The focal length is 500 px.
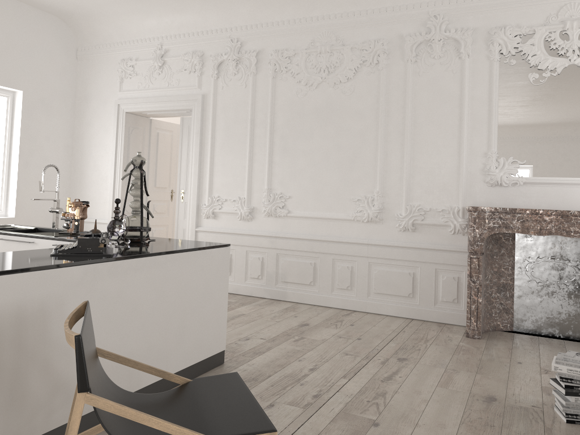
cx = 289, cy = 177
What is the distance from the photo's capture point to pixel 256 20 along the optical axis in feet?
21.1

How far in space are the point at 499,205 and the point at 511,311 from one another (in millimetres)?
1079

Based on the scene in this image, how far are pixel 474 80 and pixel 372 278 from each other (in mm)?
2401

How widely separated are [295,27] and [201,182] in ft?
7.69

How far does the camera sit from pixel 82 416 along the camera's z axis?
8.34 feet

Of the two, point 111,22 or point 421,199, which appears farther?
point 111,22

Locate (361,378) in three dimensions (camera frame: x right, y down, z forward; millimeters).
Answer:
(504, 1415, 3521)

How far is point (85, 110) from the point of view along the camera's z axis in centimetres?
771

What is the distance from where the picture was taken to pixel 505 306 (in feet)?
16.6

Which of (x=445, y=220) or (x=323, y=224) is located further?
(x=323, y=224)

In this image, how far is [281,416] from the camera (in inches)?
113

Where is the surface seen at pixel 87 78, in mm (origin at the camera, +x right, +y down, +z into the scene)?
(-3126, -1528, 7730)

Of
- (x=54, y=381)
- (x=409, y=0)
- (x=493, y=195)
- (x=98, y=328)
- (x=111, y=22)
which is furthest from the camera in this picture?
(x=111, y=22)

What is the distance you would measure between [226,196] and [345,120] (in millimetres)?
1843

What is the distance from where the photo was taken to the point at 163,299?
10.1ft

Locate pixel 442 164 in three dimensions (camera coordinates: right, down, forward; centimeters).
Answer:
(163, -14, 537)

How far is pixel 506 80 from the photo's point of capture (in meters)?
5.14

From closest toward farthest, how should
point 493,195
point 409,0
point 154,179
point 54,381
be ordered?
point 54,381
point 493,195
point 409,0
point 154,179

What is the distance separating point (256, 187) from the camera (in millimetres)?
6332

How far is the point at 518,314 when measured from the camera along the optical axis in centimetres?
506

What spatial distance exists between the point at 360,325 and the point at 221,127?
3120 millimetres

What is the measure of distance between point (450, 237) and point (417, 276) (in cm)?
55

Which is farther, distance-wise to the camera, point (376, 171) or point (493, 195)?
point (376, 171)
